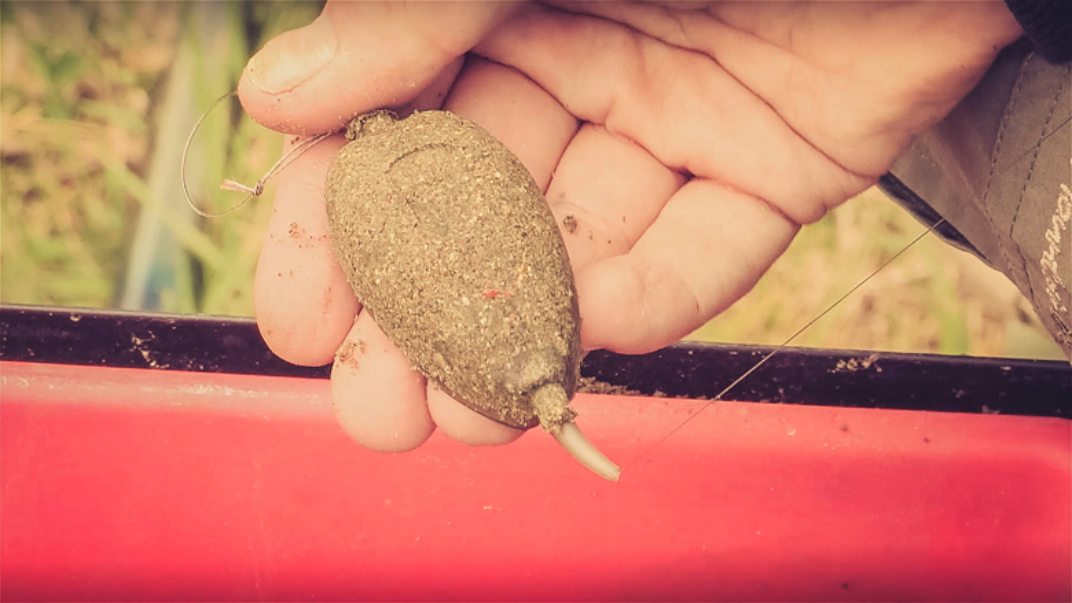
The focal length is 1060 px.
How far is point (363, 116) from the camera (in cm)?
24.0
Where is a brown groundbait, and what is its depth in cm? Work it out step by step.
Pixel: (461, 268)
Endpoints: (367, 114), (606, 477)
Span in pixels = √((606 - 367)² + (477 - 114)²) = 435 px
Real span ≈ 8.6 cm
Distance from the camera = focal length × real span / span in pixels = 1060 × 8.6 / 435 = 21.0 cm
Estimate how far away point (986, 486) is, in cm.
29.4
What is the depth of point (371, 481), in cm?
29.7
